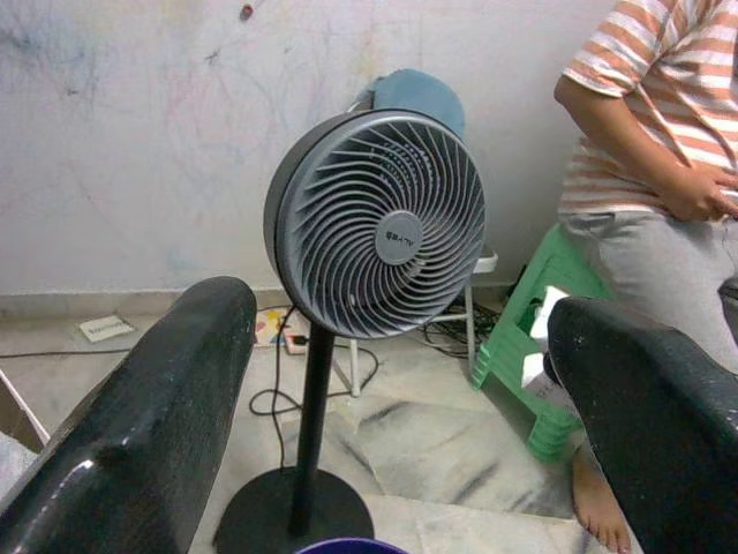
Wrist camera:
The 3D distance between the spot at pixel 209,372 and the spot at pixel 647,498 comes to 0.070m.
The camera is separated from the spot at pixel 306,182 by 0.459m.
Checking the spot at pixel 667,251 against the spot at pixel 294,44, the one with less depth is the spot at pixel 667,251.
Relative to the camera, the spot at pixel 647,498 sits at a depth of 0.071m.
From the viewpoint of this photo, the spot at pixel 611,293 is 0.971m away.
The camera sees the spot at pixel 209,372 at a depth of 0.073m.
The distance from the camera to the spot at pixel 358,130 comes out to 0.468m.
